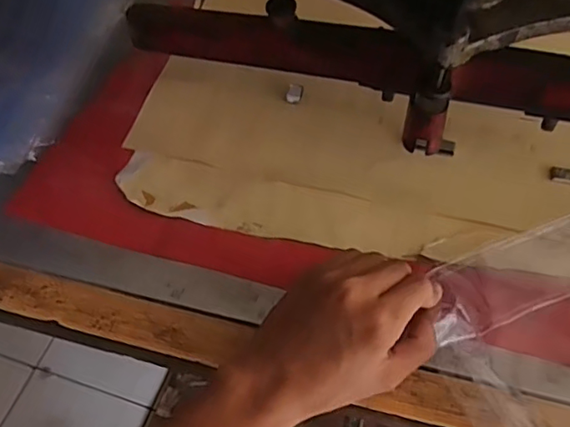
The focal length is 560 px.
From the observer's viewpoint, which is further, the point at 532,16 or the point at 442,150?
the point at 442,150

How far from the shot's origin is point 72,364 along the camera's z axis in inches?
49.84

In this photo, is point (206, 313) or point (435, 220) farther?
point (435, 220)

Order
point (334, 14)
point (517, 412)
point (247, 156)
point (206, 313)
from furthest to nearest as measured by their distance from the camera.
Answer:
1. point (247, 156)
2. point (334, 14)
3. point (206, 313)
4. point (517, 412)

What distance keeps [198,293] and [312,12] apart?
0.751 ft

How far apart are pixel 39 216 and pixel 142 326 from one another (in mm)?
131

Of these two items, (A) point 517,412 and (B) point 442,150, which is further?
(B) point 442,150

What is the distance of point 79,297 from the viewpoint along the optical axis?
1.312 ft

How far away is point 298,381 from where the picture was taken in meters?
0.32

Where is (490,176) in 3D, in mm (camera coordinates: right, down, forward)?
(166, -30, 451)

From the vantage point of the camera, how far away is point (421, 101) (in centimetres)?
36.5

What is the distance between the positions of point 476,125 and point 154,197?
28.9 centimetres

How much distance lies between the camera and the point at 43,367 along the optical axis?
4.156ft

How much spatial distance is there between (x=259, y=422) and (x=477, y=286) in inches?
6.95

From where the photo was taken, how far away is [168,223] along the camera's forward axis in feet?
1.41

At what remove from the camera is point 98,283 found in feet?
1.33

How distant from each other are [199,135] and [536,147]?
0.946ft

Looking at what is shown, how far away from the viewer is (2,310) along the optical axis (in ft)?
1.30

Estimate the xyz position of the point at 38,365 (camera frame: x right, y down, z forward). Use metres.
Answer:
(-0.558, 0.345, 1.267)

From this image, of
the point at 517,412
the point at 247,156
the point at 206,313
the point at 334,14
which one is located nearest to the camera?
the point at 517,412

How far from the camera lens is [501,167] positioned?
458 millimetres

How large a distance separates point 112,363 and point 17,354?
22.9 centimetres

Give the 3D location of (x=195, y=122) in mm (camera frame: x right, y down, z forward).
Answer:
(-80, -81, 498)
